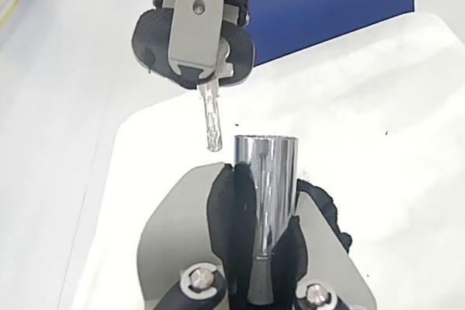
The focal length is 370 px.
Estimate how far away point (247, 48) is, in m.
0.180
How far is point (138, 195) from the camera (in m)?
0.576
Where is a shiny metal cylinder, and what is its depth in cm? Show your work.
Pixel: (270, 158)
Edge pixels: (266, 136), (266, 304)
Apparent span = 304 − 136 = 168 px
True span ≈ 4.7 cm
Distance = focal length × true span ÷ apparent span = 370 × 4.7 ÷ 168 = 10.4 cm
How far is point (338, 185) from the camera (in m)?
0.465
